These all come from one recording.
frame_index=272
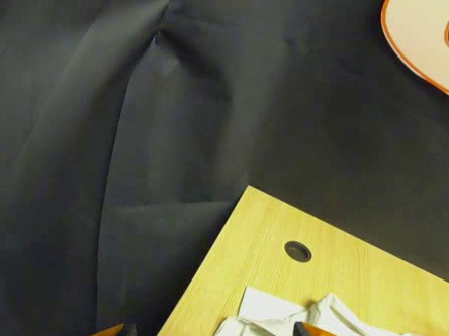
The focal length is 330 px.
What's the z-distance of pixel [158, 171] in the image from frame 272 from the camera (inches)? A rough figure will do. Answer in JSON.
{"answer_in": 22}

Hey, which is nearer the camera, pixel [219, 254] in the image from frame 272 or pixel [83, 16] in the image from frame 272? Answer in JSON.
{"answer": "pixel [83, 16] in the image from frame 272"}

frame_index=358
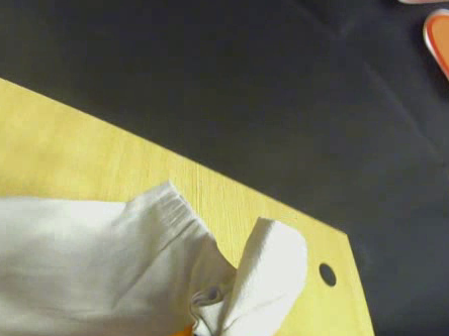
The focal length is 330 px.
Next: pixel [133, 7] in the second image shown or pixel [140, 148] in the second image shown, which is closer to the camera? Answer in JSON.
{"answer": "pixel [133, 7] in the second image shown"}

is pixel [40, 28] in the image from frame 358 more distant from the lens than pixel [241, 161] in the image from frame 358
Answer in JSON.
{"answer": false}

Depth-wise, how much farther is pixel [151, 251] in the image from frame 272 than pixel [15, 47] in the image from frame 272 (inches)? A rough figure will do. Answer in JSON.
{"answer_in": 12}

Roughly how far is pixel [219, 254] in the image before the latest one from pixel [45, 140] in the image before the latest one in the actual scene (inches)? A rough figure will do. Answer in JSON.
{"answer_in": 12}

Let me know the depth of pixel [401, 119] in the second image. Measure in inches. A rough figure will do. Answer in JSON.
{"answer_in": 16}

